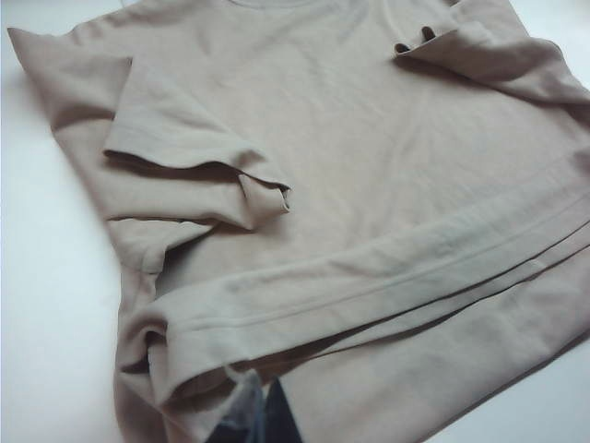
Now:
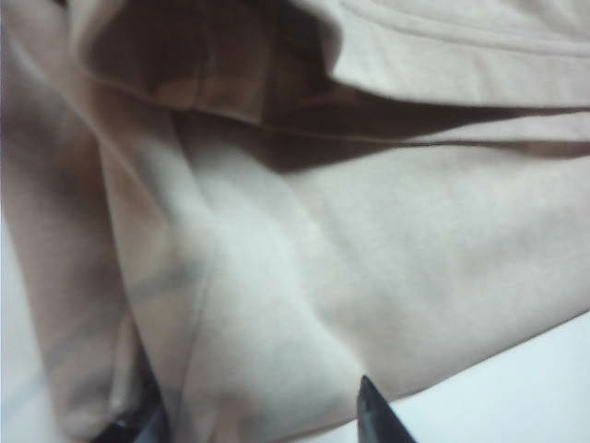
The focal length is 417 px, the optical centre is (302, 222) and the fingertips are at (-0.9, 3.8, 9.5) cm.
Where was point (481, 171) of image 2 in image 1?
[354, 361]
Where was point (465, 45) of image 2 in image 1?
[321, 308]
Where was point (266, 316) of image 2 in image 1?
out of view
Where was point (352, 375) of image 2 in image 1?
out of view
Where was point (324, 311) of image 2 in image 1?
out of view
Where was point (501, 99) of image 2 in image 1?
[351, 324]
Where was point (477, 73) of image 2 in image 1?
[333, 316]
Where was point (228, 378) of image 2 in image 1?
out of view
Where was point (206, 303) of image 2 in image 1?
out of view
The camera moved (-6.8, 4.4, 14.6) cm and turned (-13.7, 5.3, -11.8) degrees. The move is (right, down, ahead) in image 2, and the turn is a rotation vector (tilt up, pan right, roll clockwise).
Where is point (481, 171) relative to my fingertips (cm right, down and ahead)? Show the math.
Same point in image 1: (354, 361)
Lens distortion: small
With the camera's turn undone = (354, 361) rotated by (13.7, -5.3, 11.8) degrees = (296, 260)
Disparity in x = 296 - 481 = -185 px
Pixels from centre = 296 - 302 = -6 px
Depth = (focal length * move right - pixels from centre * move ahead) / disparity = (417 * (-6.8) - (-6) * 14.6) / (-185) = (-2835.6 - (-87.6)) / (-185) = -2748 / (-185) = 14.9 cm
Right of the camera = (x - centre x) * depth / focal length = (481 - 302) * 14.9 / 417 = 6.4 cm
Down from the camera = (y - centre y) * depth / focal length = (171 - 222) * 14.9 / 417 = -1.8 cm
From the fingertips = (right, down, depth) - fingertips = (6.4, -1.8, 14.9) - (-0.9, 3.8, 9.5) = (7.3, -5.6, 5.4) cm
Would the fingertips close on that exact spot? no
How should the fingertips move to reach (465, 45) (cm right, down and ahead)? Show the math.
Same point in image 1: (321, 308)
Lens distortion: small
With the camera's turn undone = (321, 308) rotated by (13.7, -5.3, 11.8) degrees = (275, 206)
Disparity in x = 275 - 465 = -190 px
Pixels from centre = 275 - 302 = -27 px
Depth = (focal length * move right - pixels from centre * move ahead) / disparity = (417 * (-6.8) - (-27) * 14.6) / (-190) = (-2835.6 - (-394.2)) / (-190) = -2441.4 / (-190) = 12.8 cm
Right of the camera = (x - centre x) * depth / focal length = (465 - 302) * 12.8 / 417 = 5.0 cm
Down from the camera = (y - centre y) * depth / focal length = (45 - 222) * 12.8 / 417 = -5.4 cm
From the fingertips = (right, down, depth) - fingertips = (5.0, -5.4, 12.8) - (-0.9, 3.8, 9.5) = (5.9, -9.2, 3.3) cm
Would the fingertips close on that exact spot? no
